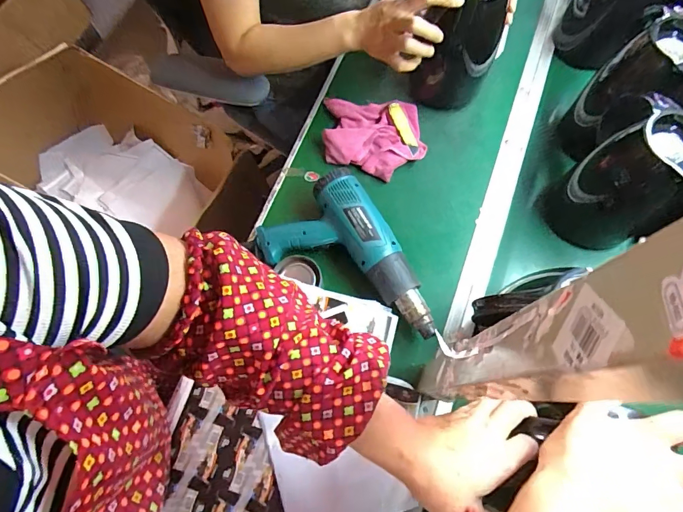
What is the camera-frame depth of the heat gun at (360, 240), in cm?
59.4
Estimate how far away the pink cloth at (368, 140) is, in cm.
68.4
